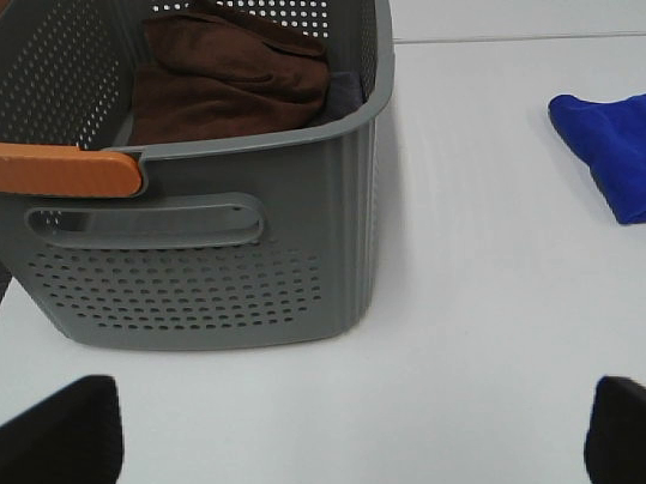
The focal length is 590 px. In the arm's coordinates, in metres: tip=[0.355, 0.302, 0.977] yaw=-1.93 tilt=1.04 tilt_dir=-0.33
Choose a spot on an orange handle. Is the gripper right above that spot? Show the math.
Orange handle: pixel (54, 168)
Going straight down, the gripper lands: below the image
Gap right in the image ≈ -0.137 m
Gap up in the image ≈ 0.148 m
Image right, in the arm's axes = (cos(yaw), sin(yaw)) = (cos(-1.93), sin(-1.93)) = (-0.352, -0.936)
Image up, in the arm's axes = (-sin(yaw), cos(yaw)) = (0.936, -0.352)
Move = gap right × image right + gap up × image up = -0.137 × (-0.352, -0.936) + 0.148 × (0.936, -0.352) = (0.187, 0.076) m
New position = tip + move = (0.355, 0.302) + (0.187, 0.076) = (0.542, 0.378) m
Length of the move = √(0.187² + 0.076²) = 0.202 m
Lined up (within 0.02 m)? 0.202 ≥ 0.02, so no
